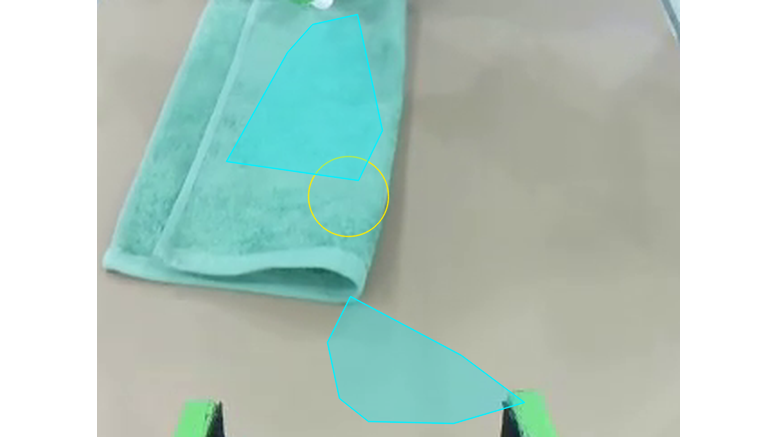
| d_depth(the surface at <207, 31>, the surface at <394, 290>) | 14.0 centimetres. |
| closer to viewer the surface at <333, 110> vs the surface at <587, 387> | The surface at <587, 387>. |
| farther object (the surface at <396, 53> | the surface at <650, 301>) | The surface at <396, 53>. |
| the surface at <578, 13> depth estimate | 62.4 centimetres. |
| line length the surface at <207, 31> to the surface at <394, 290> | 31.2 centimetres. |
